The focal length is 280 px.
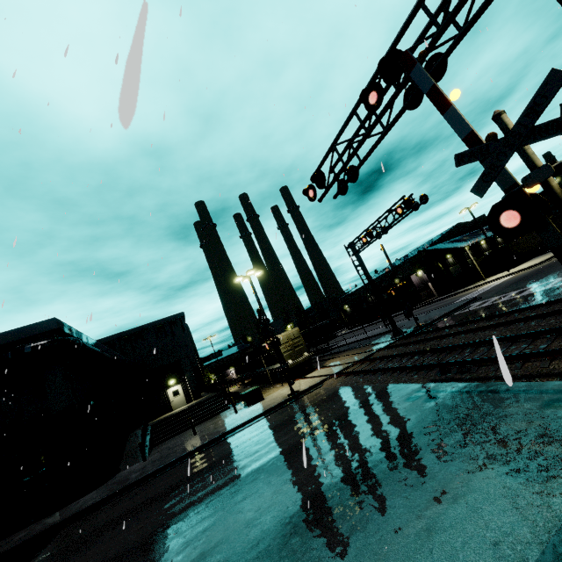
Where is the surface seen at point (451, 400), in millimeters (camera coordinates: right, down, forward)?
(4867, 3416, 8008)

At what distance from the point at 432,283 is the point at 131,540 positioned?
4856 centimetres

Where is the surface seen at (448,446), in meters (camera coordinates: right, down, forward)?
(3.56, 3.52, 5.98)

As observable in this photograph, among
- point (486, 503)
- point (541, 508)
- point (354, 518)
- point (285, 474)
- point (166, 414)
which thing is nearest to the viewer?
point (541, 508)

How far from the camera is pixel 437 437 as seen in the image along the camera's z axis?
648 centimetres

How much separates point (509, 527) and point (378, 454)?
135 inches

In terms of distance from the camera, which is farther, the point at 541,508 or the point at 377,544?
the point at 377,544

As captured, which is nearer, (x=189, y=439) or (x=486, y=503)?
(x=486, y=503)

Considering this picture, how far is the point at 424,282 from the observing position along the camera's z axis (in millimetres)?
49875

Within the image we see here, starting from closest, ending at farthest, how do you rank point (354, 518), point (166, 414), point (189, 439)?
point (354, 518), point (189, 439), point (166, 414)

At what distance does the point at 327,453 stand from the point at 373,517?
3.39 metres

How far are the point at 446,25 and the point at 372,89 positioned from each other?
1.82 meters

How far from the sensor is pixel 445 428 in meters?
6.70

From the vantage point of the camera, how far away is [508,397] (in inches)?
270

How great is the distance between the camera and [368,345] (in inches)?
978

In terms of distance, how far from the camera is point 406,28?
6715mm

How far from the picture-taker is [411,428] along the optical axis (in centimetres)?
748

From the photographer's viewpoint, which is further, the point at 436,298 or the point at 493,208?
the point at 436,298

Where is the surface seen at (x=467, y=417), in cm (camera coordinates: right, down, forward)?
(450, 329, 677)

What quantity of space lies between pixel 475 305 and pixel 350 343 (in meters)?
16.3

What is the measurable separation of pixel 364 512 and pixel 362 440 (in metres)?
3.03

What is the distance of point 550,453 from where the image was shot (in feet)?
15.1

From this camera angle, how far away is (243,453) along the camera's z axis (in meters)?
11.6
